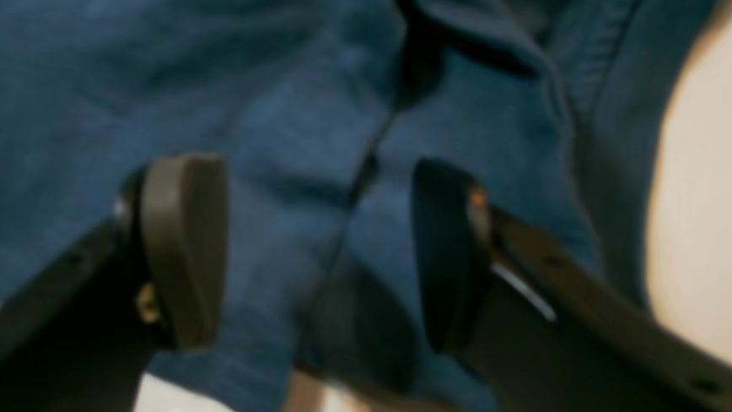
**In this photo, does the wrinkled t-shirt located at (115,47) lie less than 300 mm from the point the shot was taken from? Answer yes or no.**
Yes.

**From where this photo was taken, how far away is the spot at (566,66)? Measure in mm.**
The depth is 152 mm.

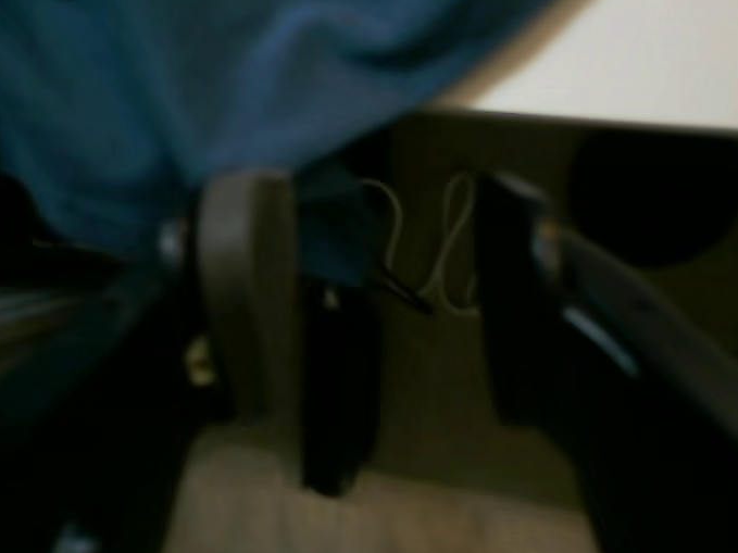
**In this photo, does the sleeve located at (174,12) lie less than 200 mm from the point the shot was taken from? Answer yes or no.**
Yes.

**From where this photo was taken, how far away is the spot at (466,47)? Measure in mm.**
The depth is 132 mm.

